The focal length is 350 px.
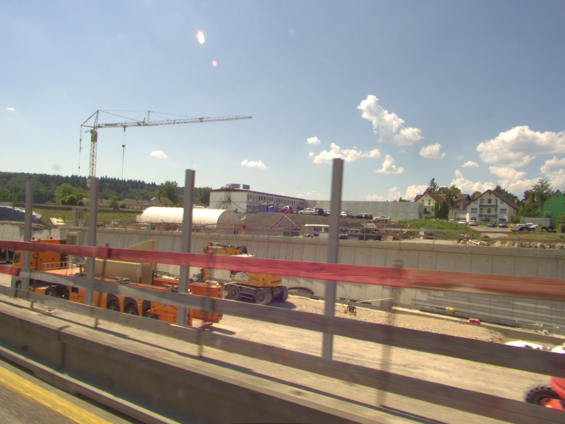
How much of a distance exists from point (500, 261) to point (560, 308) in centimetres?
424

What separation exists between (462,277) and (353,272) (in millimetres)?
8174

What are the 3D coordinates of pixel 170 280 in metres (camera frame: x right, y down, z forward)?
(-6.16, 3.56, 18.69)

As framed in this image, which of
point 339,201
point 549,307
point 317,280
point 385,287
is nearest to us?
point 339,201

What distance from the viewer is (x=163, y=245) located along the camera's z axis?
138ft

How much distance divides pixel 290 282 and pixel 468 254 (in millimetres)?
14760

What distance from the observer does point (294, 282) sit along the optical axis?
105 ft

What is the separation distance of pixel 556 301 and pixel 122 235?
45.1m

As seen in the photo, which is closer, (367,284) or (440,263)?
(440,263)

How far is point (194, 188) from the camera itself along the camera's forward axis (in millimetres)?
11194

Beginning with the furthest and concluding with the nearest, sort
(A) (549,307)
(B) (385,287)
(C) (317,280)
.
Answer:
(C) (317,280) → (B) (385,287) → (A) (549,307)

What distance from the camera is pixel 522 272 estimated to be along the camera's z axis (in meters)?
24.5

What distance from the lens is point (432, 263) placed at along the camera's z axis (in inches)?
1071

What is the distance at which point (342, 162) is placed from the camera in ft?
28.4

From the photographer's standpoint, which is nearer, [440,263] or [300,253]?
[440,263]

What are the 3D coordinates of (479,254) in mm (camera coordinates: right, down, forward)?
(14434, 2987, 25979)

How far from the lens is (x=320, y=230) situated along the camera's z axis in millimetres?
36639

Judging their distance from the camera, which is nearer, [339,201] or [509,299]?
[339,201]

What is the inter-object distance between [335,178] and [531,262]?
22650mm

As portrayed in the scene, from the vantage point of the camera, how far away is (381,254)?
1149 inches

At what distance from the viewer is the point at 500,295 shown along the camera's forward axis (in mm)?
24747

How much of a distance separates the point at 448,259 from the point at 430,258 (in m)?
1.28

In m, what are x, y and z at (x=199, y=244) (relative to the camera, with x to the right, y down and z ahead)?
(-9.36, 3.52, 38.76)
